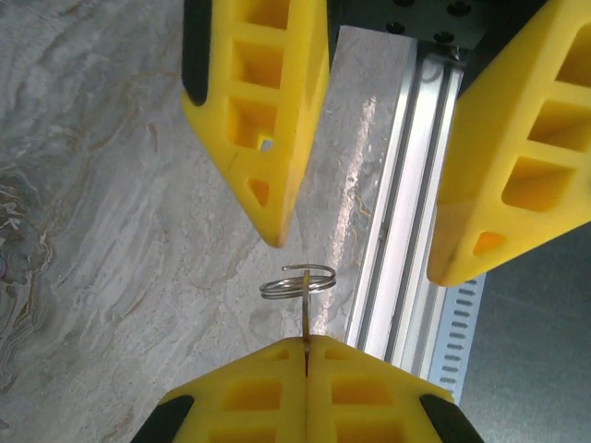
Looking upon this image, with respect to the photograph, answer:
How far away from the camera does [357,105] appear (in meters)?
0.33

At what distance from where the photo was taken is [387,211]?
1.091 ft

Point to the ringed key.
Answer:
[305,323]

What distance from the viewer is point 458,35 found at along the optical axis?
111 mm

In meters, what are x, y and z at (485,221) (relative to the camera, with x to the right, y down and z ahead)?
(0.038, 0.000, 0.073)

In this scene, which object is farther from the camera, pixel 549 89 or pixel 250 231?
pixel 250 231

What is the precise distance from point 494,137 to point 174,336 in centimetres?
28.9

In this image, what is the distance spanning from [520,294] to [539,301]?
0.02 meters

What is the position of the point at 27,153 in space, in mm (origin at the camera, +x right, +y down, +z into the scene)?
(-209, -52, 274)

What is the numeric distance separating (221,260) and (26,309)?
152mm

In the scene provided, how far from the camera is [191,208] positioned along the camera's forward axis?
29.8 centimetres

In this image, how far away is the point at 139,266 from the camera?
0.29 meters

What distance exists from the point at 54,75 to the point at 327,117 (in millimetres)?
220

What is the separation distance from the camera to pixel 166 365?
29.7 cm

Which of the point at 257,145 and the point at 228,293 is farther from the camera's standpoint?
the point at 228,293

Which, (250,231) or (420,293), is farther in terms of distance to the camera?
(420,293)

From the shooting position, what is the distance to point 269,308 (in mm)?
312

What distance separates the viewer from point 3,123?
0.27m
